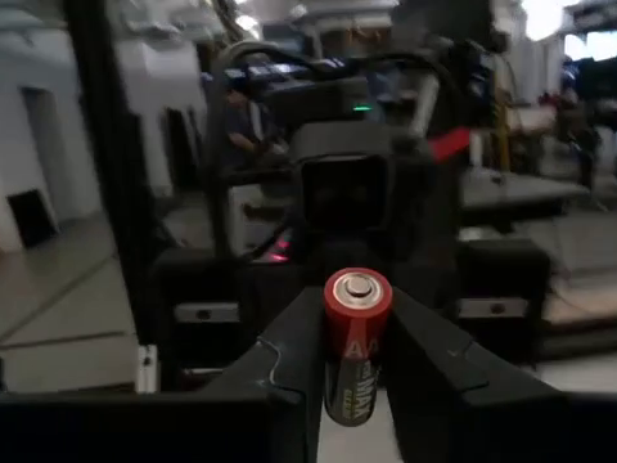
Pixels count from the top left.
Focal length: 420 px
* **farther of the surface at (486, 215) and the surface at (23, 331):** the surface at (23, 331)
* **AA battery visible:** yes
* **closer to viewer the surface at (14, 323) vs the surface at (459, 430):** the surface at (459, 430)
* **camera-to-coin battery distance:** no coin battery in this image
